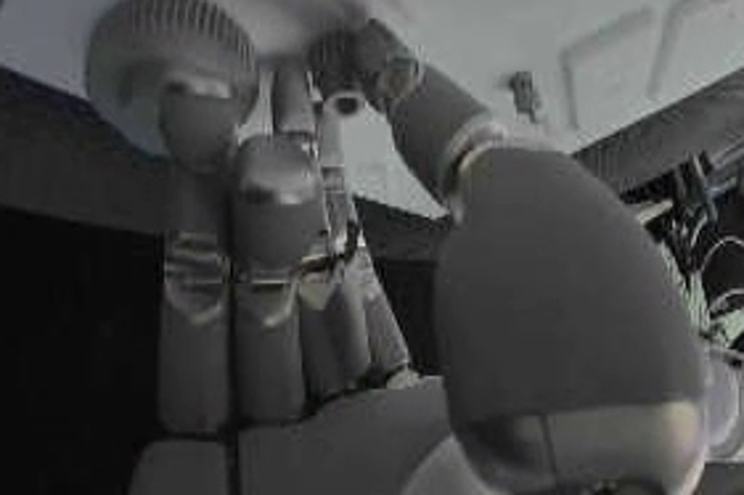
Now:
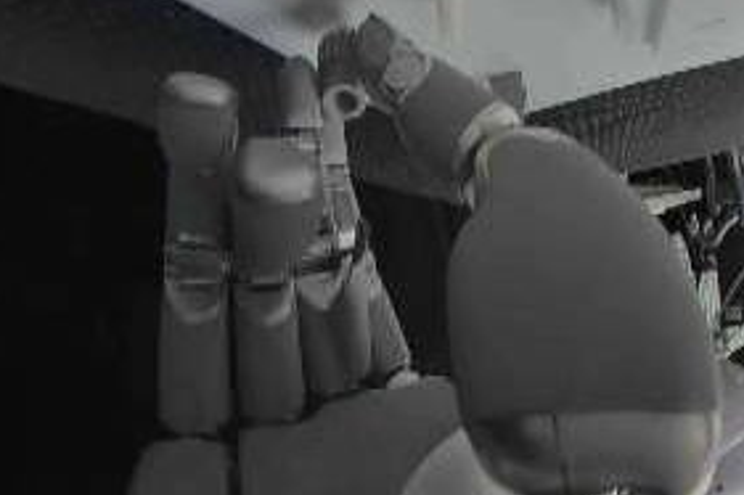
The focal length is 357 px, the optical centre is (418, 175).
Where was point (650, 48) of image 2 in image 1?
[577, 133]
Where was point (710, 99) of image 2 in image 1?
[642, 141]
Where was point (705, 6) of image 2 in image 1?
[606, 105]
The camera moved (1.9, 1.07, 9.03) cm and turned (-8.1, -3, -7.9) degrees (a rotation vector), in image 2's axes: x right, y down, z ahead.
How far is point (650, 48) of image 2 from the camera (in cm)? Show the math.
In image 1: (577, 133)
Lens distortion: too large to triangulate
Estimated depth ≈ 17.1 cm
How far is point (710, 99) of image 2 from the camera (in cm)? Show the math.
In image 1: (642, 141)
Lens distortion: too large to triangulate
Estimated depth ≈ 25.8 cm
